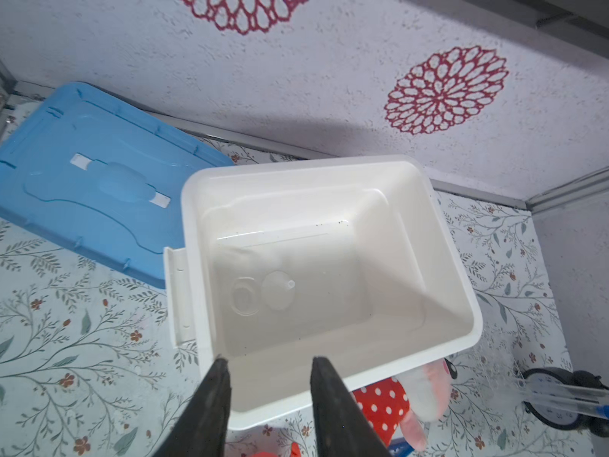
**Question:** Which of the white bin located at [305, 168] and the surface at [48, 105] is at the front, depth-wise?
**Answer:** The white bin located at [305, 168] sits closer.

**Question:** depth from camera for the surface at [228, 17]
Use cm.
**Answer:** Roughly 33.2 cm.

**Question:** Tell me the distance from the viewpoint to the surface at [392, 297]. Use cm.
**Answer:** 44.3 cm, roughly.

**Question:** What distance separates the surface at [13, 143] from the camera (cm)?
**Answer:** 34.1 cm from the camera.

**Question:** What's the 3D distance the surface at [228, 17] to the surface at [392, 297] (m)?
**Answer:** The distance is about 0.458 m.

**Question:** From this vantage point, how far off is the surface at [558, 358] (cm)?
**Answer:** About 59.5 cm from the camera.

